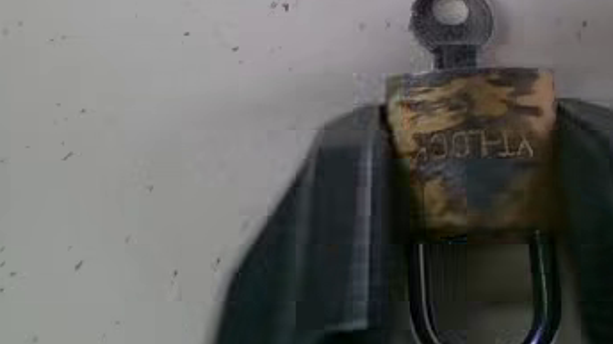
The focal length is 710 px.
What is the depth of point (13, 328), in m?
0.100
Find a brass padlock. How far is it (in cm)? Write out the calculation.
Location: (474, 129)
Edge pixels: (408, 185), (554, 182)
Span in pixels = √((554 − 408)² + (185 − 182)²) = 146 px
Real span ≈ 1.8 cm
Depth = focal length × real span / span in pixels = 710 × 1.8 / 146 = 8.8 cm
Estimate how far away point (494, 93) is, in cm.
9.1
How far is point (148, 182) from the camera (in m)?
0.107
